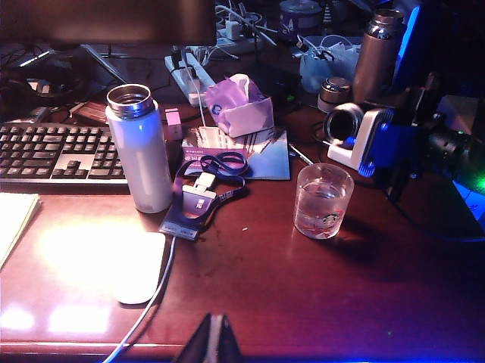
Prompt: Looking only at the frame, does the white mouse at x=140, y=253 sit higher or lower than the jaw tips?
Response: Higher.

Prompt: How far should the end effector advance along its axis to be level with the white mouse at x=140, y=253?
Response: Around 31.8 centimetres.

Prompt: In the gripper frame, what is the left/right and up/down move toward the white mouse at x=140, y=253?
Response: 15.0 centimetres left / 25.1 centimetres down.

